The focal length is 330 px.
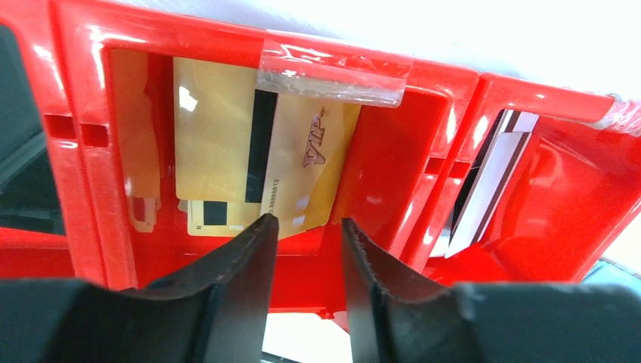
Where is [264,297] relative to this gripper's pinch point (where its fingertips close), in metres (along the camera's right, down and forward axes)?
(-0.015, 0.025, -0.028)

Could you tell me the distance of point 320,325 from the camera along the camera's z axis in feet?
0.971

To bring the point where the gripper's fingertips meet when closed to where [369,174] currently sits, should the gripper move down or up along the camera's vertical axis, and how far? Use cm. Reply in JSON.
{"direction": "up", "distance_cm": 2.3}

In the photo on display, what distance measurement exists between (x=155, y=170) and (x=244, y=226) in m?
0.067

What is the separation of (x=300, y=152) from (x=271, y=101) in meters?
0.031

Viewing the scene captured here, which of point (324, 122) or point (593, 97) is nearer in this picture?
point (593, 97)

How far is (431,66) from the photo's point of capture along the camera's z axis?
10.1cm

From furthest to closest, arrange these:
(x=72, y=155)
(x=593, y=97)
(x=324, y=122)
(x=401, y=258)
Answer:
(x=324, y=122) → (x=401, y=258) → (x=593, y=97) → (x=72, y=155)

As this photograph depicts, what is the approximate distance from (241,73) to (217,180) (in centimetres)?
5.7

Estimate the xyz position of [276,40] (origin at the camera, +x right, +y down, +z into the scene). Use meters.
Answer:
(-0.012, -0.040, 0.089)

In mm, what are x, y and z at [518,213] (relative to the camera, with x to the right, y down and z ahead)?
(135, 19, 219)

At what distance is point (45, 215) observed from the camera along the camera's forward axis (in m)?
0.168

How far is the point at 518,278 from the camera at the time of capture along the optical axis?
221 mm

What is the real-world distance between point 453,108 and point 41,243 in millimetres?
235

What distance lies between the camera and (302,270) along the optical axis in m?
0.225

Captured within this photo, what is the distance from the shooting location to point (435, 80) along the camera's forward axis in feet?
0.339

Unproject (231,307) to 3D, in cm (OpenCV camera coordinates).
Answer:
(-2.1, 2.9, 7.7)

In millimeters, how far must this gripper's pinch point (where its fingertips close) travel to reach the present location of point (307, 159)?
41

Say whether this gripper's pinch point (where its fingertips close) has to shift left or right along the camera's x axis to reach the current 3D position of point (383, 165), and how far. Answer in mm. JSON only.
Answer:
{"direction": "right", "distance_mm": 35}

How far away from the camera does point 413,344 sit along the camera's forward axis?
0.047 m

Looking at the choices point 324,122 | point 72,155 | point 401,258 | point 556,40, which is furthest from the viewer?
point 556,40

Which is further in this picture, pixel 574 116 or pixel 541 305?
pixel 574 116

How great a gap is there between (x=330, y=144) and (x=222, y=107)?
0.060 metres

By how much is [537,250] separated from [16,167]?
0.295 meters

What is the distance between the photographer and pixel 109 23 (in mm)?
79

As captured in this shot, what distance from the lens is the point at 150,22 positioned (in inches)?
3.19

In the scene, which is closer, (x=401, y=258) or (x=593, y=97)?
(x=593, y=97)
